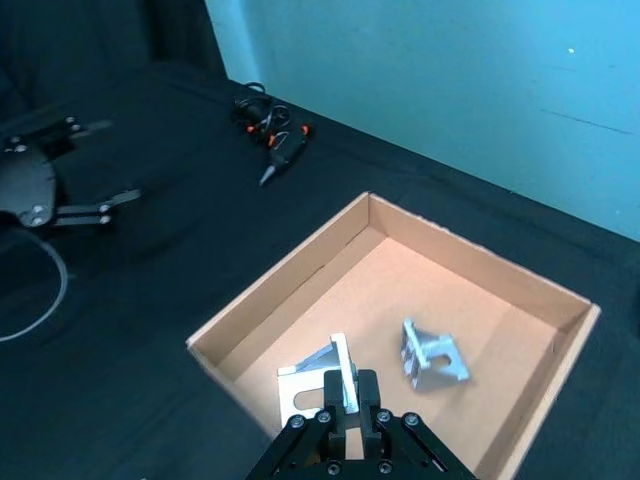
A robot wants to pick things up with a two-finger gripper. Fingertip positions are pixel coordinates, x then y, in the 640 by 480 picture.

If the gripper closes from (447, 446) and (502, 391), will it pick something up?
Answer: No

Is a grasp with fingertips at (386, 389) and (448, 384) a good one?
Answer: No

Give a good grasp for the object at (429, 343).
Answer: [[385, 333], [438, 404]]

